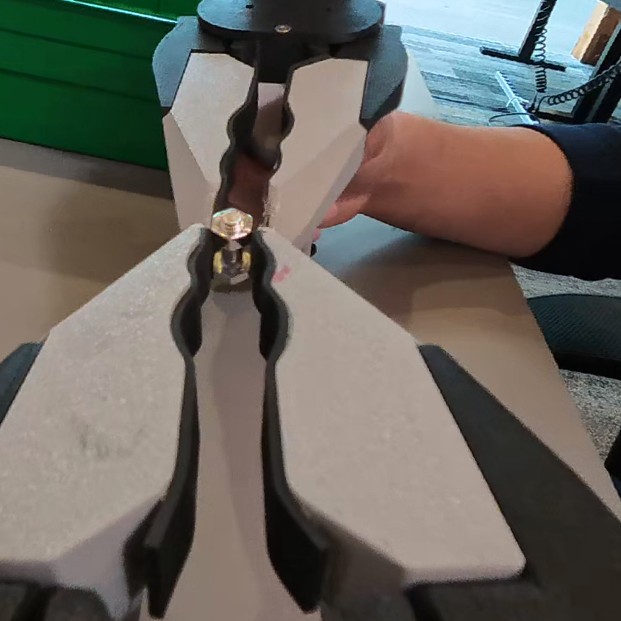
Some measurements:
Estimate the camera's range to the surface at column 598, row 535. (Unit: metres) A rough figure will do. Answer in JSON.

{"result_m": 0.07}

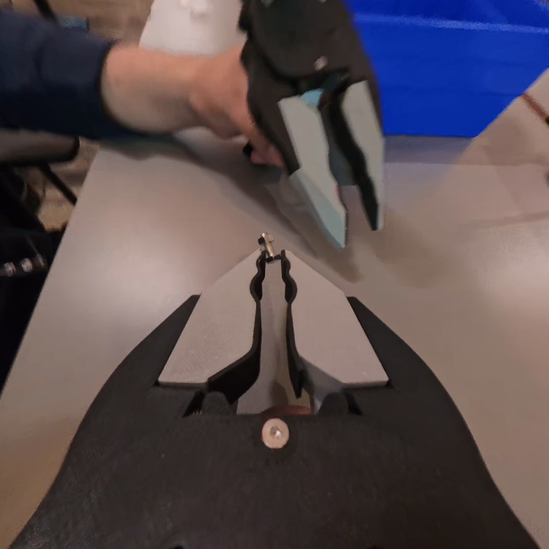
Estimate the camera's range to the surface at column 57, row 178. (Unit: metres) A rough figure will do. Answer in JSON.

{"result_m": 0.77}

